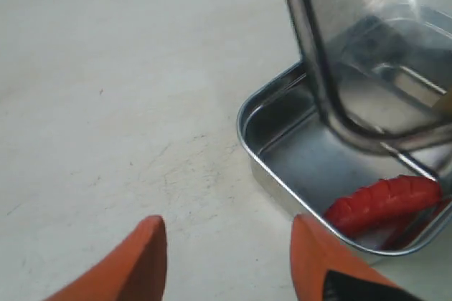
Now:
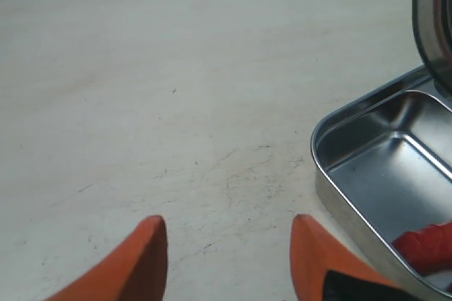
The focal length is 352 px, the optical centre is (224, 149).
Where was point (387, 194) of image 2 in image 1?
[320, 165]
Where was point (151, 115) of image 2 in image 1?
[78, 121]
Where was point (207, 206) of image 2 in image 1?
[146, 206]
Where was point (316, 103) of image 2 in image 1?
[245, 86]
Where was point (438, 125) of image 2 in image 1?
[357, 92]
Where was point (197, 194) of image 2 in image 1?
[135, 196]
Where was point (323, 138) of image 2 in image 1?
[249, 120]
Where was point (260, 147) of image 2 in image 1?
[195, 138]
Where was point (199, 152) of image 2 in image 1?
[132, 152]
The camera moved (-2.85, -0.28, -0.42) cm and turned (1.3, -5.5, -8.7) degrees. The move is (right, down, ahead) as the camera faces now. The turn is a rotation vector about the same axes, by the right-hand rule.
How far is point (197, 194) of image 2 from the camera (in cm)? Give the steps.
Same point in image 1: (135, 196)
Lens distortion: small
Corrected for the turn = (135, 196) rotated by (-1.3, 5.5, 8.7) degrees = (163, 192)
Disparity in x = 163 - 197 = -34 px
Pixels from centre = 163 - 224 = -61 px
Depth = (focal length * move right - pixels from centre * move ahead) / disparity = (352 * (-2.85) - (-61) * (-0.42)) / (-34) = (-1003.2 - 25.62) / (-34) = -1028.82 / (-34) = 30.3 cm
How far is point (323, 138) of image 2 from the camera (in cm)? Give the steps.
Same point in image 1: (249, 120)
Lens distortion: small
Corrected for the turn = (249, 120) rotated by (-1.3, 5.5, 8.7) degrees = (287, 134)
Disparity in x = 287 - 323 = -36 px
Pixels from centre = 287 - 224 = 63 px
Depth = (focal length * move right - pixels from centre * move ahead) / disparity = (352 * (-2.85) - 63 * (-0.42)) / (-36) = (-1003.2 - (-26.46)) / (-36) = -976.74 / (-36) = 27.1 cm
